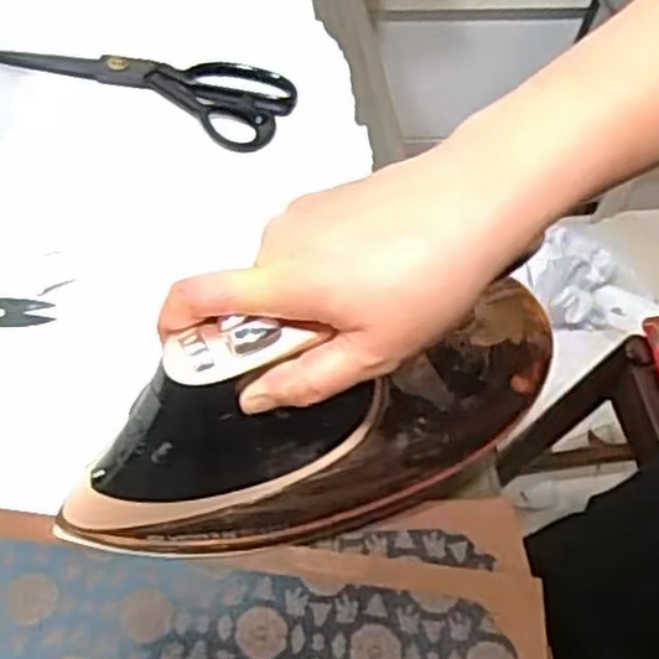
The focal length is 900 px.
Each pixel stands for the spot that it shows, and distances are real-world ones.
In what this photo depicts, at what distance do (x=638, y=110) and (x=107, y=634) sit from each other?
31.7 cm

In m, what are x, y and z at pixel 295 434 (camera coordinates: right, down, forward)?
(-0.016, 0.048, 0.416)

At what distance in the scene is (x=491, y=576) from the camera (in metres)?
0.458

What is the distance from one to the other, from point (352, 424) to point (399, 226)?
4.50 inches

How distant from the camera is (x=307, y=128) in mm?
666

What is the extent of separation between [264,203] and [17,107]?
0.678 ft

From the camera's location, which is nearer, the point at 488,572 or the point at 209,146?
the point at 488,572

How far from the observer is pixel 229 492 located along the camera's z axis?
41.5 centimetres

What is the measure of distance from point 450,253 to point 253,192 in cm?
31.1

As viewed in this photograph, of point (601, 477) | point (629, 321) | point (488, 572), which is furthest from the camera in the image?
point (629, 321)

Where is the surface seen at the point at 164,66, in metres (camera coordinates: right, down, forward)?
(-0.127, -0.202, 0.677)

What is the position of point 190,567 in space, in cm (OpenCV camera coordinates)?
(-6.8, 11.6, 43.8)

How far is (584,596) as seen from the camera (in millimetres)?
793

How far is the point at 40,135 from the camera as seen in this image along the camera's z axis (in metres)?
0.643

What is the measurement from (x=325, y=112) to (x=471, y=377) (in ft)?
0.965

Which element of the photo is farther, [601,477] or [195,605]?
[601,477]

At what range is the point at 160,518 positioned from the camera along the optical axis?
0.416 metres

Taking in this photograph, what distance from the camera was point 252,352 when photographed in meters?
0.358

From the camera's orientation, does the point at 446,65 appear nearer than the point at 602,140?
No

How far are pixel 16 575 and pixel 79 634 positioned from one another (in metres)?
0.043

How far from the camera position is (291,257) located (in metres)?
0.349

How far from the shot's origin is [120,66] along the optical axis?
2.202ft

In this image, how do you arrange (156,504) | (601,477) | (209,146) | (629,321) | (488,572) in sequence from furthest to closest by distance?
(629,321), (601,477), (209,146), (488,572), (156,504)
